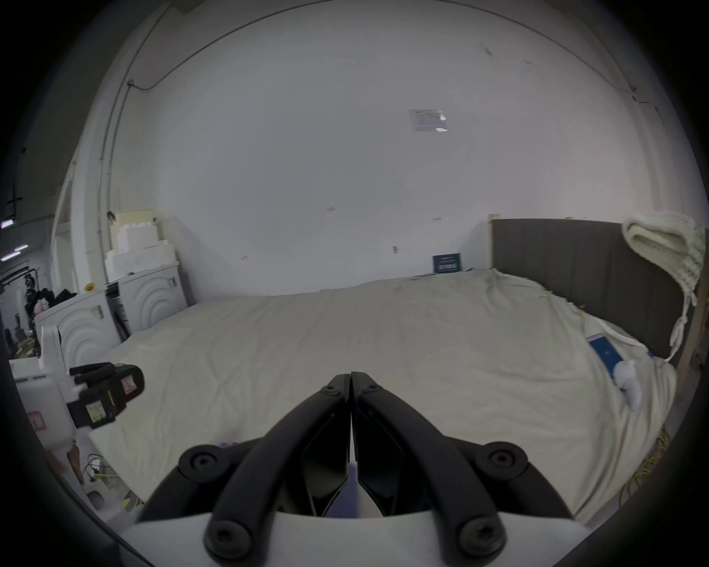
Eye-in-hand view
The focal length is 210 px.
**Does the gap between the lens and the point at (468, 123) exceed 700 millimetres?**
Yes.

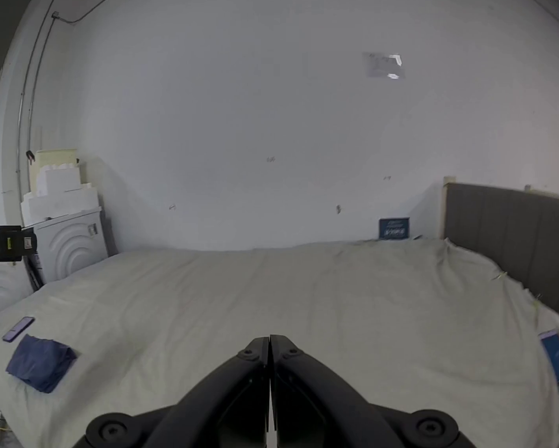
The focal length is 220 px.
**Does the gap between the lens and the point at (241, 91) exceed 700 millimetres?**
Yes.

